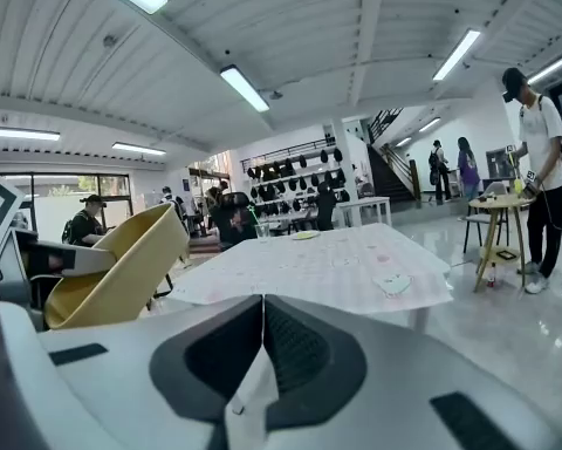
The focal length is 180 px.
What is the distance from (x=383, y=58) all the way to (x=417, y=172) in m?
4.08

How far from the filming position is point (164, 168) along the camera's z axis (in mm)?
4660

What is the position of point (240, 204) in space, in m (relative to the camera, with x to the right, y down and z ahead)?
(-0.438, -0.220, 1.873)

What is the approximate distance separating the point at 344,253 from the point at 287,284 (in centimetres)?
25.4

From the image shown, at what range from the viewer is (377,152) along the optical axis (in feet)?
17.88

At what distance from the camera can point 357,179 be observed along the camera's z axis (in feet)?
18.00

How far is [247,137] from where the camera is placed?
4.24 metres

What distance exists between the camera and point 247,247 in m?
0.92

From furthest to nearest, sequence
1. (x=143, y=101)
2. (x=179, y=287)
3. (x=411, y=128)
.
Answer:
(x=411, y=128), (x=143, y=101), (x=179, y=287)

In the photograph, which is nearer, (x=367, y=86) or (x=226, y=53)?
(x=226, y=53)

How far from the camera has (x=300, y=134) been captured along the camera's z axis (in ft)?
17.45

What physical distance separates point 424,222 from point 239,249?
169.86 inches

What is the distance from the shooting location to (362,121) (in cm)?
543.4

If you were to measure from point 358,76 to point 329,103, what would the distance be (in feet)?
3.81

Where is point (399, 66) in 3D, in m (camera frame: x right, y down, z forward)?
(2.192, -2.693, 2.109)

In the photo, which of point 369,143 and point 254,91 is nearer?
point 254,91

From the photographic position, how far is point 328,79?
2.48 meters

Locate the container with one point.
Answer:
(116,261)

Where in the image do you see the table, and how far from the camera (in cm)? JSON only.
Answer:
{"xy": [324, 266], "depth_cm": 54.0}
